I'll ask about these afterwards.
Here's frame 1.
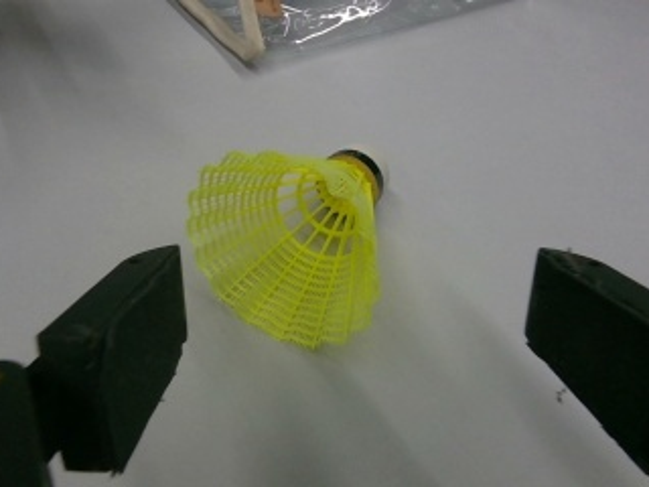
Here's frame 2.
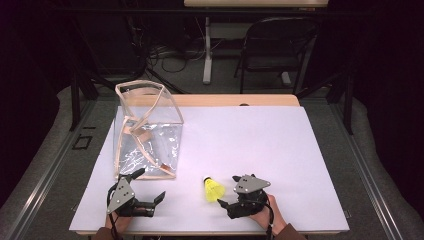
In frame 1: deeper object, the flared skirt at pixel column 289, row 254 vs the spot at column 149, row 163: the spot at column 149, row 163
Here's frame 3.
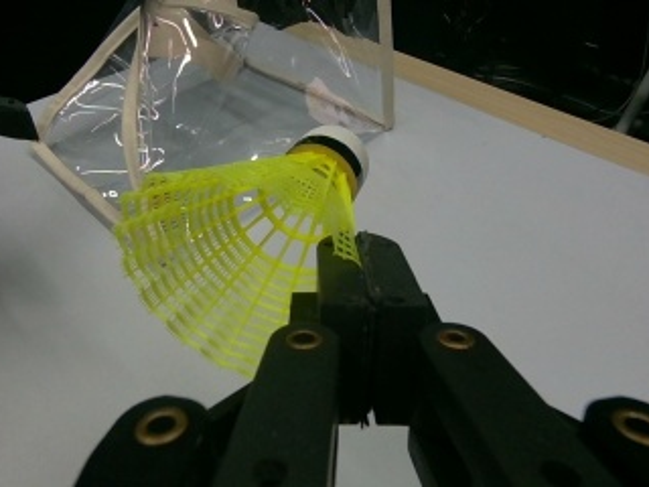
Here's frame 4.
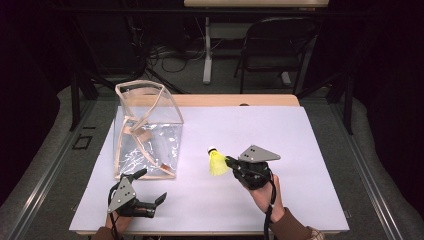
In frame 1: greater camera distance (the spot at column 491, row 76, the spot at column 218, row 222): the spot at column 491, row 76
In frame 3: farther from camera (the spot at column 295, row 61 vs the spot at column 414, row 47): the spot at column 414, row 47
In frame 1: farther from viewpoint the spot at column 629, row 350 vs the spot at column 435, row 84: the spot at column 435, row 84
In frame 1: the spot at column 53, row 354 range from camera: 6.1 cm
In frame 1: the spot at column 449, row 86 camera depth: 25.0 cm
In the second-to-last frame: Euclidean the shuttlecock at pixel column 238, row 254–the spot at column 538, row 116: 44.9 cm
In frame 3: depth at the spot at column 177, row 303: 11.1 cm
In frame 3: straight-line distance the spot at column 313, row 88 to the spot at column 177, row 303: 38.5 cm
